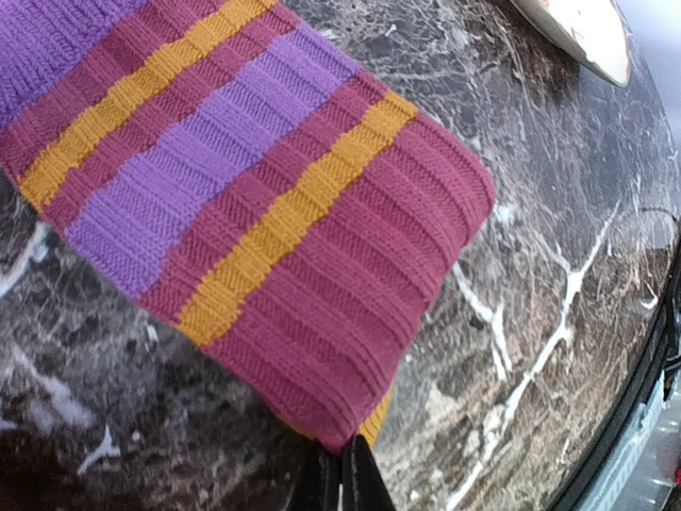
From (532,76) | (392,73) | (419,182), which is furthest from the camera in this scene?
(532,76)

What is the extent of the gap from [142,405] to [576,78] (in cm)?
28.1

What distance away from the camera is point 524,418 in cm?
14.0

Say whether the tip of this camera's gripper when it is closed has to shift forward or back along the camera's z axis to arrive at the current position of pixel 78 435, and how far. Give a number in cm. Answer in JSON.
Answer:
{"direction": "back", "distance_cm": 1.9}

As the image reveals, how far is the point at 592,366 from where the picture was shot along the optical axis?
6.71 inches

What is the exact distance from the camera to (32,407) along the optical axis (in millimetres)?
66

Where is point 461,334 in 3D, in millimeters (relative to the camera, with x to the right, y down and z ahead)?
(46, 28, 124)

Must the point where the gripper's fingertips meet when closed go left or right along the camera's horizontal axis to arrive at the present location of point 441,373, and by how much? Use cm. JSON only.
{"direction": "right", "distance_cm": 3.6}

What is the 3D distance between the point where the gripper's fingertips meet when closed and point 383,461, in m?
0.028

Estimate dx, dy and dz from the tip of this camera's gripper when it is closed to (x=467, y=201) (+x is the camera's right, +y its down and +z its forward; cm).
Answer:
(3.5, -6.7, 0.4)

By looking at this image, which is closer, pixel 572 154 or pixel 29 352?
pixel 29 352

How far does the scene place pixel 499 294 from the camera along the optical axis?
0.133 meters

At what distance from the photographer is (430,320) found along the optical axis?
0.386 ft

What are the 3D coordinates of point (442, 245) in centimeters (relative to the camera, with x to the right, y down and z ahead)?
(2.8, -0.3, 9.1)

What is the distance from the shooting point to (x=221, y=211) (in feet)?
0.254

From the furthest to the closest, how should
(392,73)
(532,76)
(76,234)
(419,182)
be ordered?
1. (532,76)
2. (392,73)
3. (419,182)
4. (76,234)

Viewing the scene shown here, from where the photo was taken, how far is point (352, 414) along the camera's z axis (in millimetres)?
85

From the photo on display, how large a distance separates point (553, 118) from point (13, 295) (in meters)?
0.236

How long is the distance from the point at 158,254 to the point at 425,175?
6.7 centimetres

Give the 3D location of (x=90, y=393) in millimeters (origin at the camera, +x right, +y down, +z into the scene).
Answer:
(-61, 34, 74)

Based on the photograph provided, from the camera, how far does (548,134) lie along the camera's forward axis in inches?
6.21

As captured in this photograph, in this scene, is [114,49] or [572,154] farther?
[572,154]

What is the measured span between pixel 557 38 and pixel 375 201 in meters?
0.166

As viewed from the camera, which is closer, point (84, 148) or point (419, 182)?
point (84, 148)

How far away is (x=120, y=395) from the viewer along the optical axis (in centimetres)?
7.7

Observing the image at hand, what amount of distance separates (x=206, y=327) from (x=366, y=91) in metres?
0.071

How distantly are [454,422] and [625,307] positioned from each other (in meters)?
0.176
